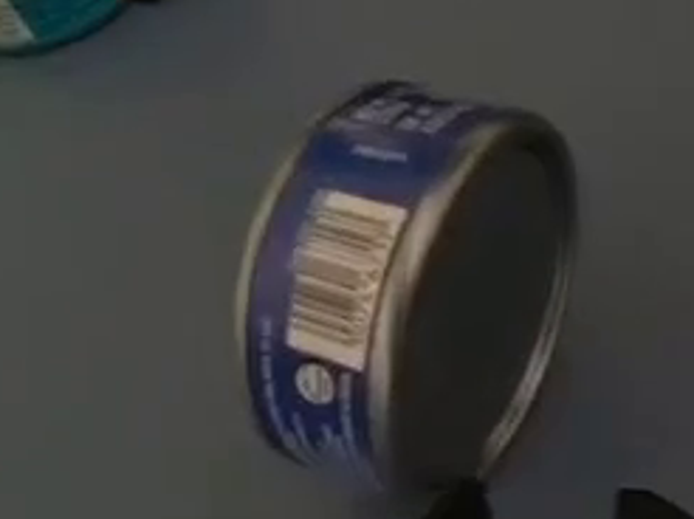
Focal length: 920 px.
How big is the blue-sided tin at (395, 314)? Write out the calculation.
Real size ≈ 7.6 cm
Edges: (356, 481), (447, 100)
Apparent size = √((447 − 356)² + (481 − 100)²) = 392 px
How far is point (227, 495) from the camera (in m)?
0.230
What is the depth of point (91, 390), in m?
0.259
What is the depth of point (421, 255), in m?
0.161
